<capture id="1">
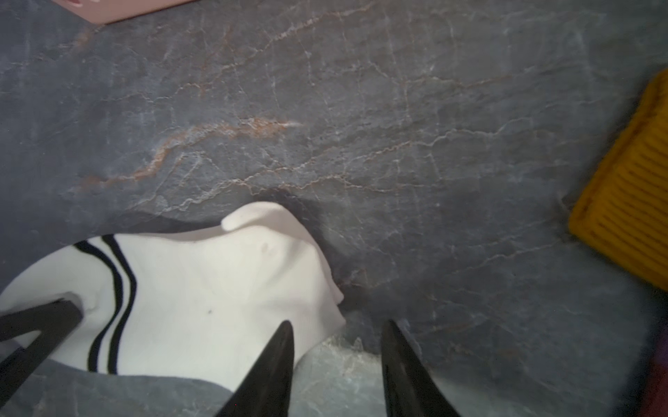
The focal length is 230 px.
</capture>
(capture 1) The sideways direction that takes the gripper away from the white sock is right.
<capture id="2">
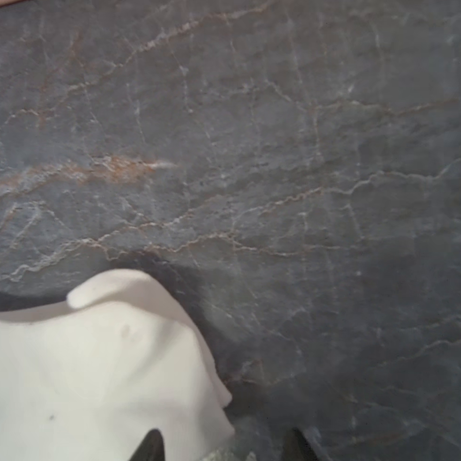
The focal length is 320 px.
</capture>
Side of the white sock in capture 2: left.
